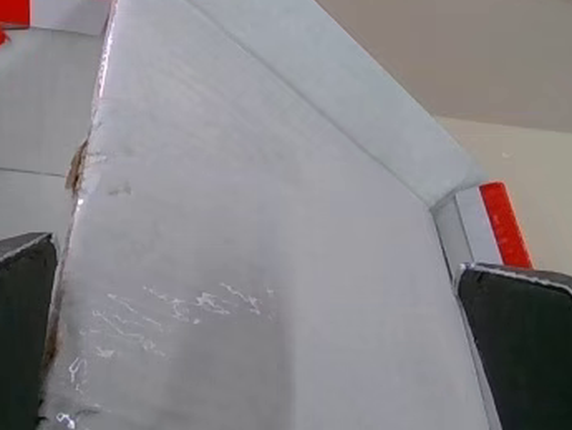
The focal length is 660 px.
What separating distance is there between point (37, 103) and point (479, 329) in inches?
4.83

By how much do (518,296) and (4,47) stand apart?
0.132 m

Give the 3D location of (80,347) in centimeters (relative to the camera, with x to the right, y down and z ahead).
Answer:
(-2.7, 1.8, 8.5)

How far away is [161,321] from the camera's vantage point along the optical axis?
97 mm

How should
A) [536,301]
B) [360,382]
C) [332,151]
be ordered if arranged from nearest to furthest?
[536,301], [360,382], [332,151]

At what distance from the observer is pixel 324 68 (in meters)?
0.178

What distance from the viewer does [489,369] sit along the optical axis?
0.098m

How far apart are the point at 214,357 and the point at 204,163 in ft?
0.132

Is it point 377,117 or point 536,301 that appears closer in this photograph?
point 536,301

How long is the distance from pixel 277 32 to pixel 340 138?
0.034 meters

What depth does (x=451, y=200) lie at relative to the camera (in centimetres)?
20.3

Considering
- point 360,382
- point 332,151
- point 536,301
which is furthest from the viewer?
point 332,151

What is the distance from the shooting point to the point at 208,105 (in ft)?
0.455

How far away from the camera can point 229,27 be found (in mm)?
163

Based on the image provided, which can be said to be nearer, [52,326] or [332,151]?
[52,326]

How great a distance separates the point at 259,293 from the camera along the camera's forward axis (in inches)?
4.68

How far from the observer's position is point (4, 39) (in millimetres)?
155

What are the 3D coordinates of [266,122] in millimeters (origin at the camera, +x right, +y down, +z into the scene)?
(-5, -22, 155)

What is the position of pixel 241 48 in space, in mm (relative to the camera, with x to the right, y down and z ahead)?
(-11, -41, 164)

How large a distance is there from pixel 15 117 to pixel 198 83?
0.191 ft

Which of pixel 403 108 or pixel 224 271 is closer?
pixel 224 271

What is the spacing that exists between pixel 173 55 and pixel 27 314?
2.93 inches

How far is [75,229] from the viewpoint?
0.313ft
